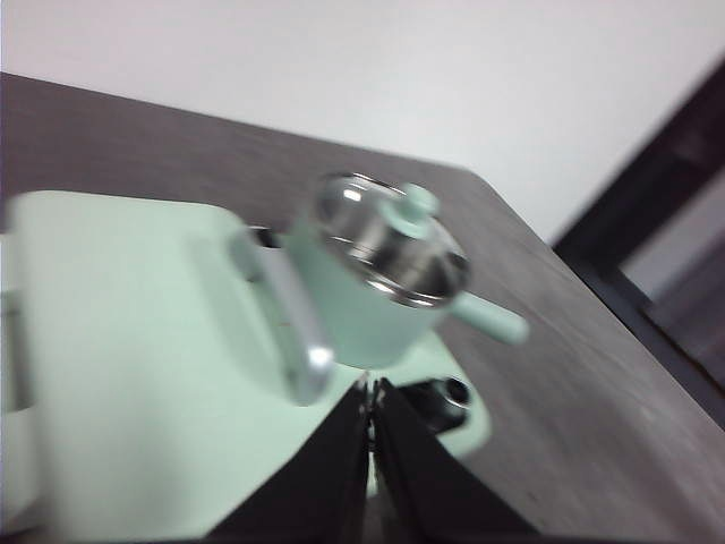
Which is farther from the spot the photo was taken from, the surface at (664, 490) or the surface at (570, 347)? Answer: surface at (570, 347)
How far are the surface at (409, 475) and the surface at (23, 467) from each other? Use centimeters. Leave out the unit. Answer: 23.5
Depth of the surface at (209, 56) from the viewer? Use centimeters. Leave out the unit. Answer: 67.3
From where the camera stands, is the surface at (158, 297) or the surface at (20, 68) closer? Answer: surface at (158, 297)
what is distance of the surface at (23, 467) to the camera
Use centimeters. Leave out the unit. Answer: 23.6
